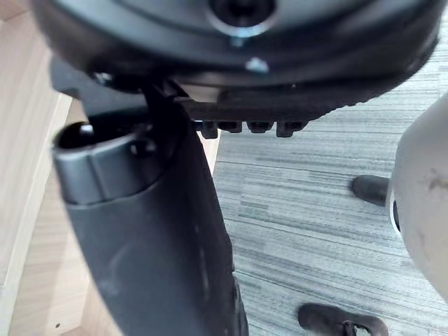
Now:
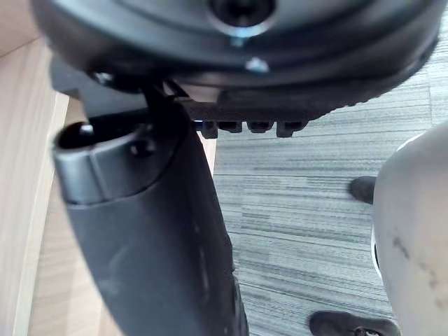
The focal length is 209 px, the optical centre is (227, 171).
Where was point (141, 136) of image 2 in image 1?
on the gripper
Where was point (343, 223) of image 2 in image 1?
[341, 219]
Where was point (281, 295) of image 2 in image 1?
[272, 285]
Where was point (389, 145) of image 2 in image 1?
[394, 146]
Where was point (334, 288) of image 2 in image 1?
[326, 282]
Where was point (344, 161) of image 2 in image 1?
[348, 158]
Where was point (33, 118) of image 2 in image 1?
[45, 73]
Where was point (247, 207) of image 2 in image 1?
[246, 196]
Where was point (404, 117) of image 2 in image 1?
[412, 120]
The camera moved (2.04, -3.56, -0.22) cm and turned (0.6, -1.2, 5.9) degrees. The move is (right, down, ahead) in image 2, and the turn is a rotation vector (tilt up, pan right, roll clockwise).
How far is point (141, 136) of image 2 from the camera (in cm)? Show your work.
Match in image 1: it moves with the camera, so can't triangulate
Depth by eye ≈ 4.1 cm
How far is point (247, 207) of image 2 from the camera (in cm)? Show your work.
Match in image 1: (246, 196)
Lens distortion: small
Without the rotation = (246, 196) rotated by (-0.6, 1.2, -5.9) degrees = (253, 196)
Parallax in y = 196 - 207 = -11 px
Pixels from centre = 196 - 171 = 25 px
Depth = (focal length * move down - pixels from centre * move ahead) / parallax = (209 * (-3.56) - 25 * (-0.22)) / (-11) = (-744.04 - (-5.5)) / (-11) = -738.54 / (-11) = 67.1 cm
